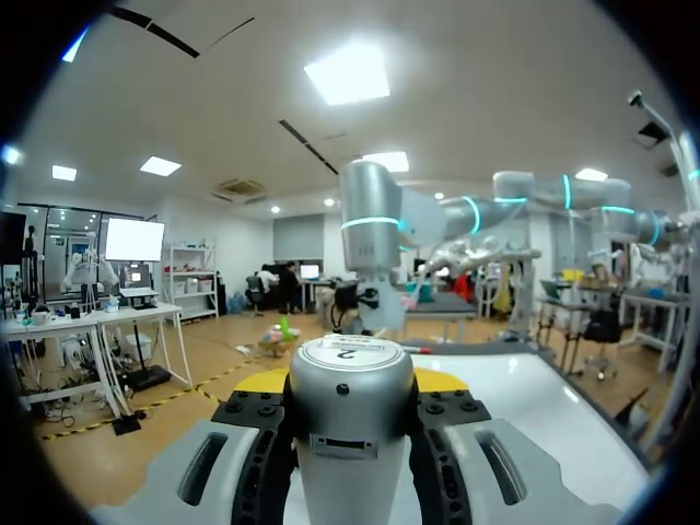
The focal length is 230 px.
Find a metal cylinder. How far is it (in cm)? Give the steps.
Location: (370, 196)
Opposite edges: (341, 216), (399, 216)
Span in pixels = 399 - 341 = 58 px
Actual span: about 9.6 cm
Depth = focal length * actual span / span in pixels = 230 * 9.6 / 58 = 38.1 cm
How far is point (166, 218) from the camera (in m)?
3.36
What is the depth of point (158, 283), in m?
3.22
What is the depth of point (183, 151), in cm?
215.0
